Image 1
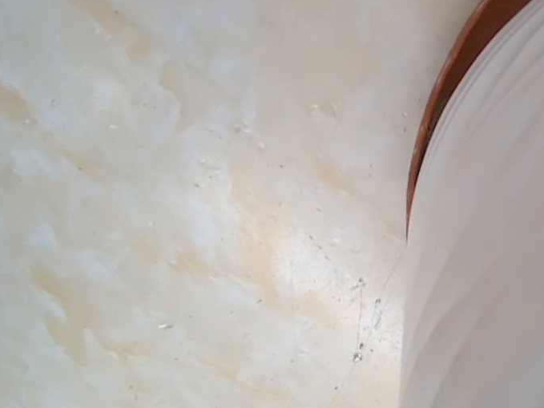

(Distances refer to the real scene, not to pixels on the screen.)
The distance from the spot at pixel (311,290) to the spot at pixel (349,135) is 6.8 centimeters.
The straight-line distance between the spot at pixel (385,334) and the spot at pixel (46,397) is 17.1 centimeters.
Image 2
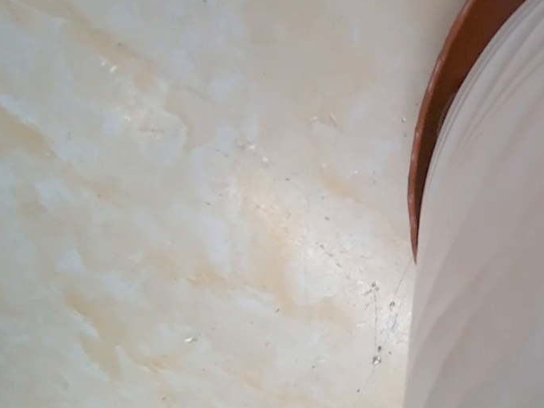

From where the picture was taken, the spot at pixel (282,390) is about 26.5 centimeters away.
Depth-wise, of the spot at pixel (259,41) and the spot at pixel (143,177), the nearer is the spot at pixel (259,41).
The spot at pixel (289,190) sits 21.8 centimeters from the camera.
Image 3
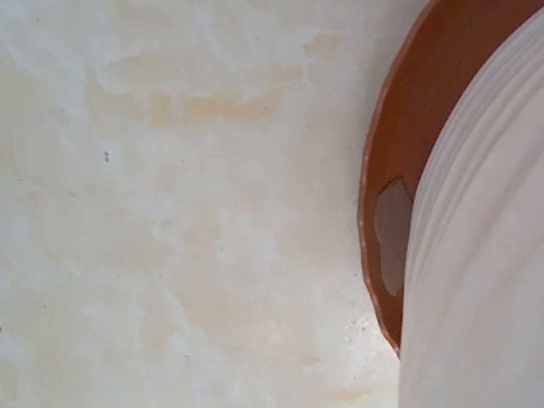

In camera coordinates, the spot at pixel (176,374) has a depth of 25.6 centimeters.
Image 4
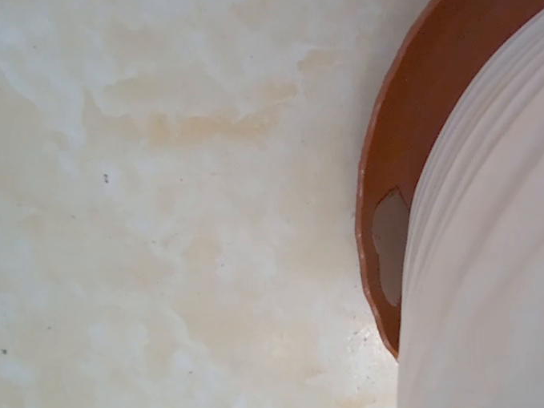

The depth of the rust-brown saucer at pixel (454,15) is 16.8 centimeters.
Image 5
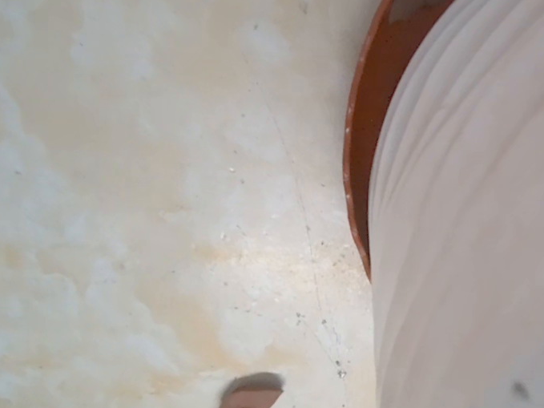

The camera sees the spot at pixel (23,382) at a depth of 27.3 centimeters.
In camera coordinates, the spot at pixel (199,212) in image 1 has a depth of 23.0 centimeters.
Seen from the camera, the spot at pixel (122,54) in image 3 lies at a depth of 20.9 centimeters.
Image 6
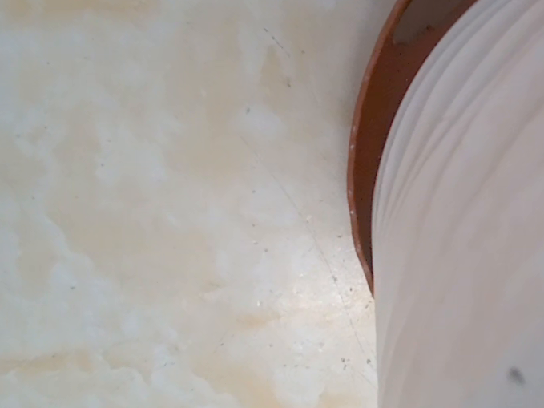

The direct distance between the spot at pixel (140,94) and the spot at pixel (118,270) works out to 7.1 centimeters.
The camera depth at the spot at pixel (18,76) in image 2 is 22.6 centimeters.
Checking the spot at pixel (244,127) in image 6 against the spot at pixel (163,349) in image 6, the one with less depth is the spot at pixel (244,127) in image 6.
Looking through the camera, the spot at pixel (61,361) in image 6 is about 26.2 centimeters away.
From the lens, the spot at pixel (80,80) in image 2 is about 22.0 centimeters away.
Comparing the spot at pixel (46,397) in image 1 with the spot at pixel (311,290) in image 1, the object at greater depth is the spot at pixel (46,397) in image 1.
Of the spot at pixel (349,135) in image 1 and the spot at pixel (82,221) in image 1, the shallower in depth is the spot at pixel (349,135) in image 1.
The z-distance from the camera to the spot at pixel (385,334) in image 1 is 23.6 centimeters.
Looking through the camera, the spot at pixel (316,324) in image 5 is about 24.9 centimeters away.
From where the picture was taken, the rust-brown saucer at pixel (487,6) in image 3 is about 16.5 centimeters away.
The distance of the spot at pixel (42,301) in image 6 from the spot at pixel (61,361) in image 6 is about 3.0 centimeters.
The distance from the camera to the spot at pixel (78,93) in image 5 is 21.1 centimeters.
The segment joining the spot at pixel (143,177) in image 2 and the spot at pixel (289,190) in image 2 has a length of 5.8 centimeters.
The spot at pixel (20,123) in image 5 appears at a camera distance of 21.8 centimeters.
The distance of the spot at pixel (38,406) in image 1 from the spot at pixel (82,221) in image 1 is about 10.8 centimeters.
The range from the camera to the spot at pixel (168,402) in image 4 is 26.0 centimeters.
